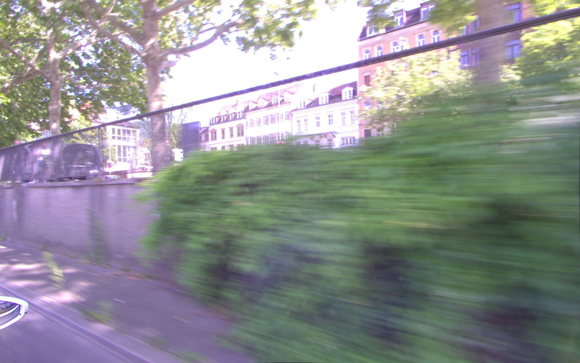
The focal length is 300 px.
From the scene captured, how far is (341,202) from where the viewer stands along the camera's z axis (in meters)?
2.46

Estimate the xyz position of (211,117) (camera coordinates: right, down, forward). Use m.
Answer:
(-1.07, -0.90, 4.04)

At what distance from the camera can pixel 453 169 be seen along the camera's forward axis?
6.88 ft

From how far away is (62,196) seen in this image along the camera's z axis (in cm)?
612

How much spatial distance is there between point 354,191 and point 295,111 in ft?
4.19

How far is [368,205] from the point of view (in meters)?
2.16

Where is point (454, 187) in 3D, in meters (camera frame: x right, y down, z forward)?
(1.07, 0.00, 1.94)

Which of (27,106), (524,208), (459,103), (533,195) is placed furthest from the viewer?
(27,106)

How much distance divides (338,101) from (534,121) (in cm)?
160

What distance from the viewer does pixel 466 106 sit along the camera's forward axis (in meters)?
2.31

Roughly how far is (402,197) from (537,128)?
952mm

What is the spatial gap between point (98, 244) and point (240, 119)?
12.1 feet

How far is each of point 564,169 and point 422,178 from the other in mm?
748

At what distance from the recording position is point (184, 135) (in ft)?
15.6

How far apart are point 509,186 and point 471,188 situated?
0.63ft

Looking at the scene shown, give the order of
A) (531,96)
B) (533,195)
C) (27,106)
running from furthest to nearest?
(27,106), (531,96), (533,195)

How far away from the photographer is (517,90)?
215 cm

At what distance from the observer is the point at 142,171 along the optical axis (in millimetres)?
4842

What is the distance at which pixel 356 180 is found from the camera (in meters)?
2.58

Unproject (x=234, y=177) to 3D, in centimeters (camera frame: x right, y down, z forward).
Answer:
(-61, -10, 322)

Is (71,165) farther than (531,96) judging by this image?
Yes

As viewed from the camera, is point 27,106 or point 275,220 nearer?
point 275,220

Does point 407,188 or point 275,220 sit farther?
point 275,220
